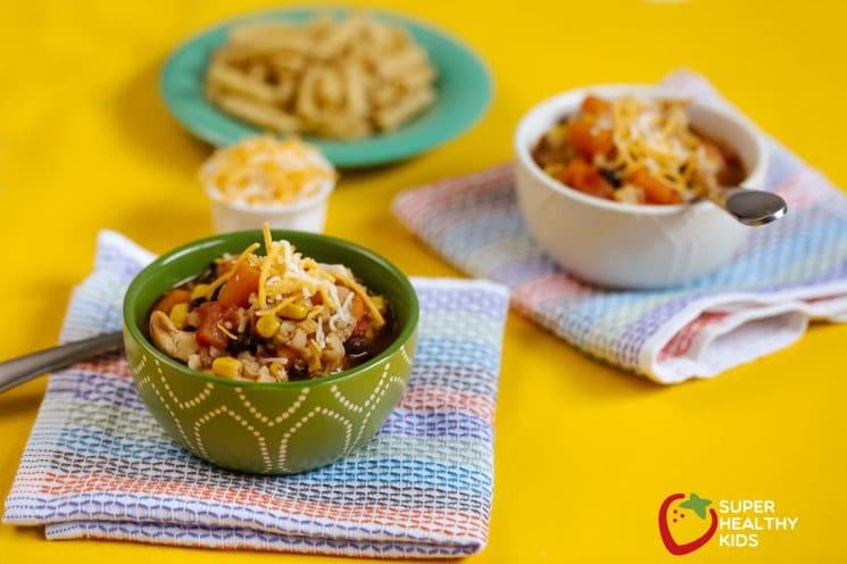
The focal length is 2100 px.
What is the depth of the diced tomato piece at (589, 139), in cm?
111.3
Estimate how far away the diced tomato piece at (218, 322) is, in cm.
93.7
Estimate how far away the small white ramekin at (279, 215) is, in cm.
112.6
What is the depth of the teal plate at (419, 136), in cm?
127.1
